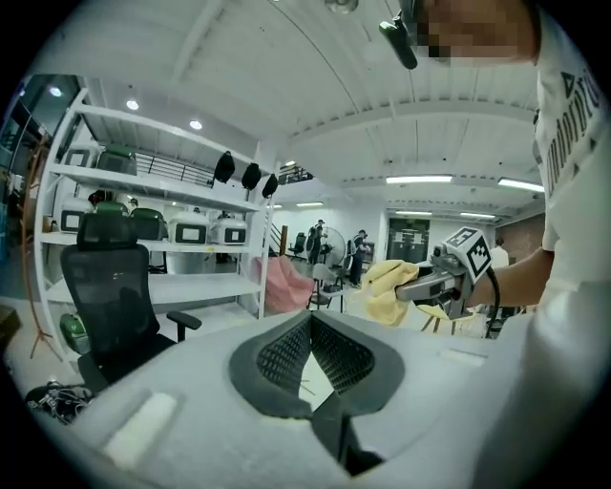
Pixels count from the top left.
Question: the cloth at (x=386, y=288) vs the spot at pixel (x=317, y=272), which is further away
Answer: The spot at pixel (x=317, y=272)

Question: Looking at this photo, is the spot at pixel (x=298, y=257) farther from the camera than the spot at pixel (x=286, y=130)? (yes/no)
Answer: Yes

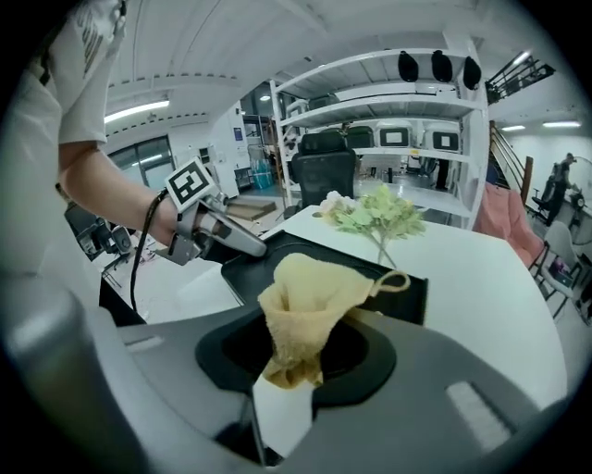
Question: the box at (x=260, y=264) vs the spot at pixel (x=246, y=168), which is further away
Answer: The spot at pixel (x=246, y=168)

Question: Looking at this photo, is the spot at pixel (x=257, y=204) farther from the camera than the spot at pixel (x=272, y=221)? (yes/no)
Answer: Yes

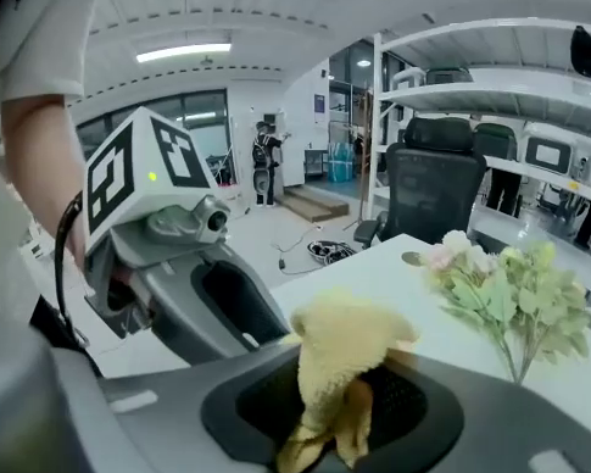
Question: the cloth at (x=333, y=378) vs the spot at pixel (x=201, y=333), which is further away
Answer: The spot at pixel (x=201, y=333)

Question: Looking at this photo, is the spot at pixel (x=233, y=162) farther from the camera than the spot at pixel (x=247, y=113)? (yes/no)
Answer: Yes

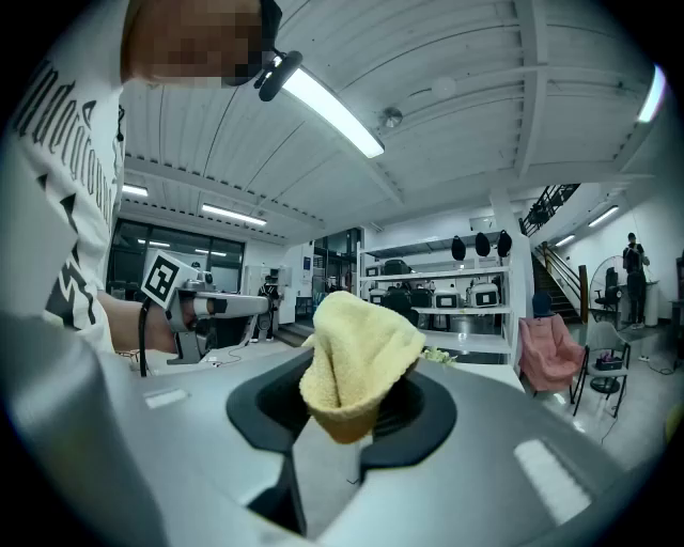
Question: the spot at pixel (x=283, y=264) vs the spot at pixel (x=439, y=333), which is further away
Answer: The spot at pixel (x=283, y=264)

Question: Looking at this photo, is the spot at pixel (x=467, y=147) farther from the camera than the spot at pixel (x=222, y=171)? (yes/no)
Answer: No

